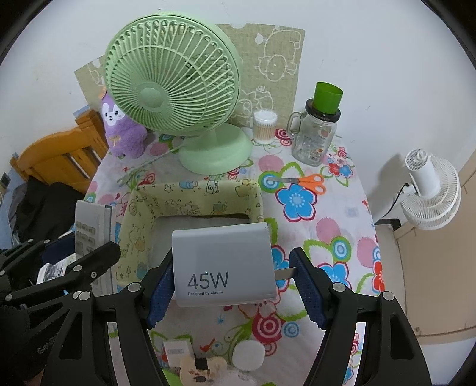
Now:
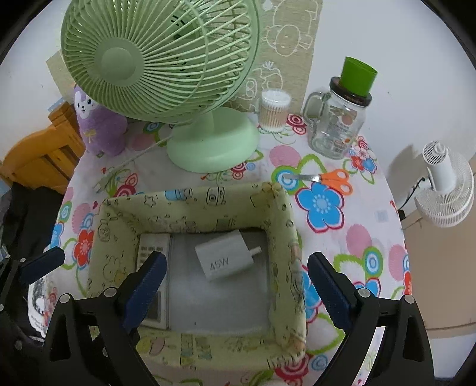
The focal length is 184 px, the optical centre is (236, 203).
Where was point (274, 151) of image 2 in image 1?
[262, 159]
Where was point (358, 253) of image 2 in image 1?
[327, 240]
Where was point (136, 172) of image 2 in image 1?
[154, 172]
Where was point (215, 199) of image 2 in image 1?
[212, 189]
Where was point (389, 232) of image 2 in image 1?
[359, 226]
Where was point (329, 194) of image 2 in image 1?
[304, 193]
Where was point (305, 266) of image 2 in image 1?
[279, 246]
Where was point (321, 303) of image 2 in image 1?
[292, 279]
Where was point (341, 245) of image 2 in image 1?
[311, 232]
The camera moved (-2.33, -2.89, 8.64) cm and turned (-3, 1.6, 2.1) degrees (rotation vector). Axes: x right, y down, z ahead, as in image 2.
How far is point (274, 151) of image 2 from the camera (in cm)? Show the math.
Same point in image 1: (262, 159)
Lens distortion: small
With the camera's turn undone = (262, 159) rotated by (3, -1.6, -2.1) degrees = (255, 148)
Shift in x = 255 − 274 = -19 px
Pixels from centre = 255 − 236 = 19 px
Depth = (focal length × move right − pixels from centre × move ahead) ÷ shift = (184 × (-2.33) − 19 × 8.64) ÷ (-19) = (-428.72 − 164.16) ÷ (-19) = -592.88 ÷ (-19) = 31.2 cm
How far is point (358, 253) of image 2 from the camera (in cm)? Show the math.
Same point in image 1: (327, 240)
Lens distortion: too large to triangulate
Depth by eye ≈ 22.2 cm
